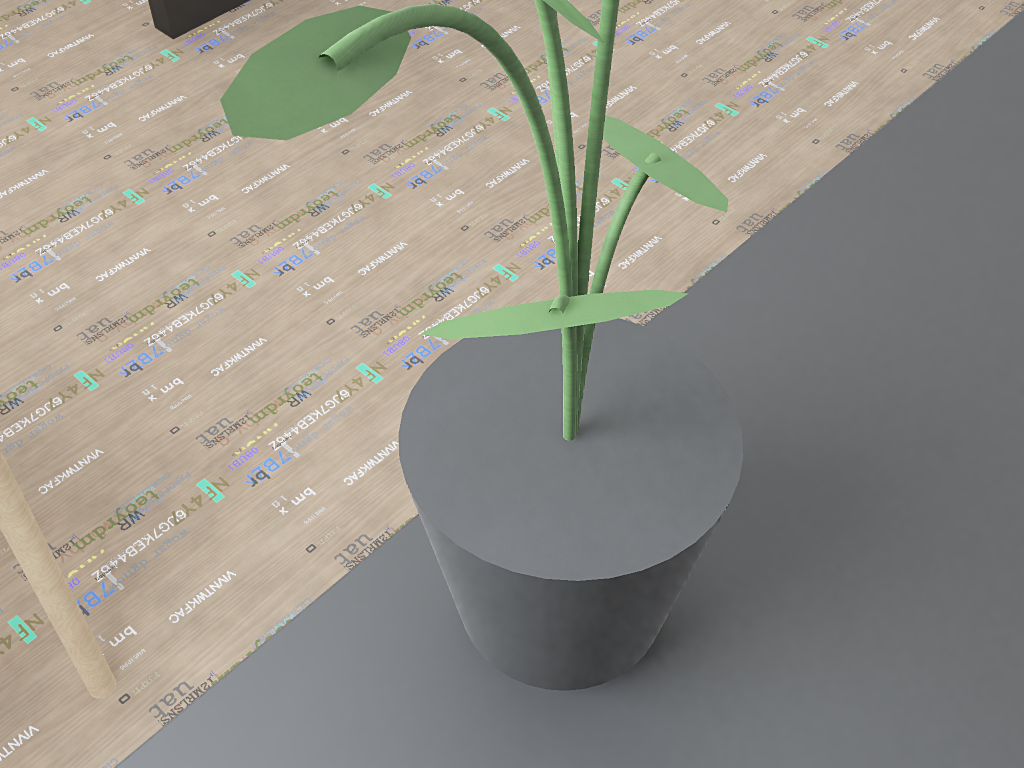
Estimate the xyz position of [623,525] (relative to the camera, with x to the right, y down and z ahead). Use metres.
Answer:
(0.035, 0.045, 0.391)

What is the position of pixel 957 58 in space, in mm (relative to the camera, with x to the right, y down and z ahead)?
(723, -528, 2010)

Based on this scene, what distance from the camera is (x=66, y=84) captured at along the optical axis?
1.965 meters

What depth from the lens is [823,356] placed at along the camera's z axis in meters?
0.579

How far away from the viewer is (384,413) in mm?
1515

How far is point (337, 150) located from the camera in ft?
6.082

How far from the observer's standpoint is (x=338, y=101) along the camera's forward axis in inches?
7.84

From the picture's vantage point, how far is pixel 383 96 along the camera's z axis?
1.943 metres

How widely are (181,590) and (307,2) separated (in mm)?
1170

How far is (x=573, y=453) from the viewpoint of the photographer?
0.410m

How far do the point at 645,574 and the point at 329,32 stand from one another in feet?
0.719

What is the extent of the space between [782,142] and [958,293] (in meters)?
1.312

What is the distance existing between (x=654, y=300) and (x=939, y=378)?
0.927 ft

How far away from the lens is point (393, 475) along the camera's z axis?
4.763ft

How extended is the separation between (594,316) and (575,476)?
87 millimetres

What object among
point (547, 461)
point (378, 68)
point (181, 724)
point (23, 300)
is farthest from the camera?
point (23, 300)

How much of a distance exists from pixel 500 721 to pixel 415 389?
0.426 ft

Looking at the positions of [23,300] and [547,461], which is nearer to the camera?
[547,461]

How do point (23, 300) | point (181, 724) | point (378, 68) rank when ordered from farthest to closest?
point (23, 300)
point (181, 724)
point (378, 68)

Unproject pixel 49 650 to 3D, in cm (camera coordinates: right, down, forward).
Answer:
(-48.5, 28.0, 130.0)

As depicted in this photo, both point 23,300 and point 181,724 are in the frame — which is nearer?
point 181,724

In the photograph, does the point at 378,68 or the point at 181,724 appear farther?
the point at 181,724

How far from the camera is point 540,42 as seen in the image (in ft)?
6.697
